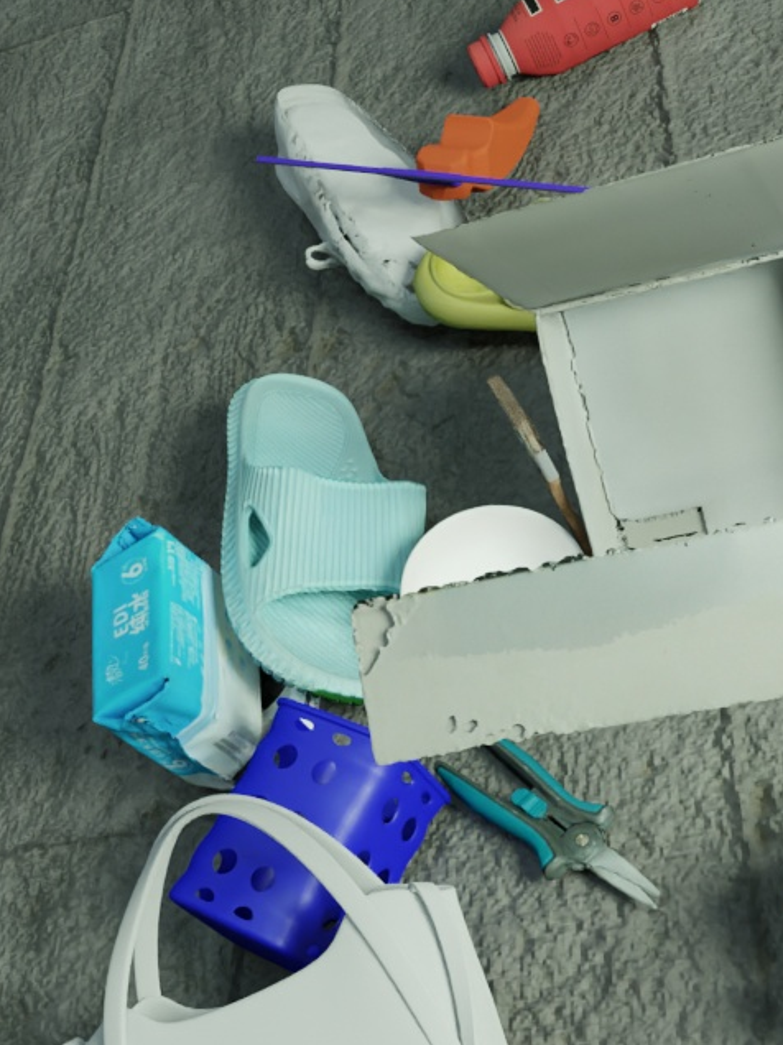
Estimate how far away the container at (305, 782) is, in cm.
76.9
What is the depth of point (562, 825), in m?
0.76
